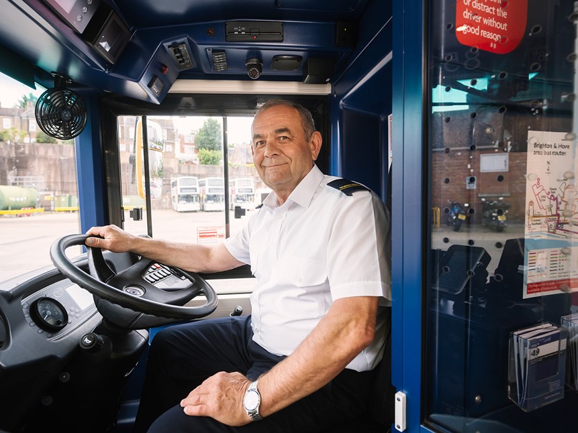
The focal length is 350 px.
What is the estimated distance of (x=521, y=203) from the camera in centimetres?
84

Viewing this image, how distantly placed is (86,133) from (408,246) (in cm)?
213

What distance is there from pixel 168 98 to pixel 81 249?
1.16 metres

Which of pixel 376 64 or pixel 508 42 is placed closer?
pixel 508 42

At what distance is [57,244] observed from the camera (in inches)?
47.2

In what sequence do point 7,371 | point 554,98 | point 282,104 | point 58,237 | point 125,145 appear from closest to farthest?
point 554,98 < point 7,371 < point 58,237 < point 282,104 < point 125,145

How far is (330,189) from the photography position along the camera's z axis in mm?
1429

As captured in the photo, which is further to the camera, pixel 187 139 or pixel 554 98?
pixel 187 139

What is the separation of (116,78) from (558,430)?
2177mm

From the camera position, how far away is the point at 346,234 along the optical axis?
1.23 m

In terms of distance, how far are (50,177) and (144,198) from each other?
1.86 ft

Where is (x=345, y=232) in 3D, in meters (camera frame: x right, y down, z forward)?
(0.20, 0.06, 1.24)

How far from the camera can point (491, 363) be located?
935 mm

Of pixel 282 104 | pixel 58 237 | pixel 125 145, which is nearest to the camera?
pixel 58 237

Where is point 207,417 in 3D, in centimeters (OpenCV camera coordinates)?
(-26, 64, 110)

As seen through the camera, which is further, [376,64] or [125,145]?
[125,145]

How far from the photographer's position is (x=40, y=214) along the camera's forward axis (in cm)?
206

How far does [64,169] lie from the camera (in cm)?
224

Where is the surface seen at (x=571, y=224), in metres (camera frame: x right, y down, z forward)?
(0.60, 0.02, 0.76)

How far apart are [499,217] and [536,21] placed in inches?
17.5

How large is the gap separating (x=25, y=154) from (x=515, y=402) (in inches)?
96.4

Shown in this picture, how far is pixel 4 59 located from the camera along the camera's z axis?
151cm

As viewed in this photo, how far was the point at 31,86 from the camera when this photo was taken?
5.71ft
